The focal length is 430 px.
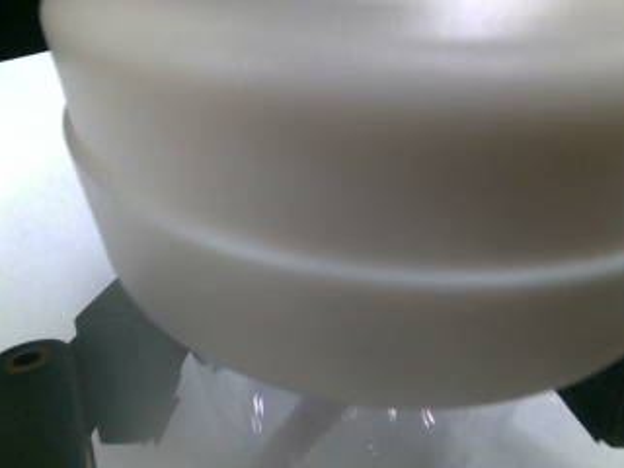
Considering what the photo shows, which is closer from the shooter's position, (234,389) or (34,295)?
(234,389)

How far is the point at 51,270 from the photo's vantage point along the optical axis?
174 mm

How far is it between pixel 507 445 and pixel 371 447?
5.1 cm

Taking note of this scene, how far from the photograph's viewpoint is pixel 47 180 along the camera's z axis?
0.222 m

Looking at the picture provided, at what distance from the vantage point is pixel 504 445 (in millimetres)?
123

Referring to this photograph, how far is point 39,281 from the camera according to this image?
169 millimetres

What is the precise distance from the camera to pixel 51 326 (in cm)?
15.3

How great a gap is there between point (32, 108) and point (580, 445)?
0.346m

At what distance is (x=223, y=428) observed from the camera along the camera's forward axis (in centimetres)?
10.9

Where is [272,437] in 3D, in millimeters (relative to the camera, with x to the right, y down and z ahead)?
(-9, 49, 101)

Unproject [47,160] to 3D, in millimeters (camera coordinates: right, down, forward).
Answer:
(-147, -41, 236)

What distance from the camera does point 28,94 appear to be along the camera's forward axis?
302mm

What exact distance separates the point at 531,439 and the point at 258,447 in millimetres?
82

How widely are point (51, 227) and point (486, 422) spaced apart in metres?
0.194

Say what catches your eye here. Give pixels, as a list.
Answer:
- white collar (392,195)

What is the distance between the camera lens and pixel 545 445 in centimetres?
12.3
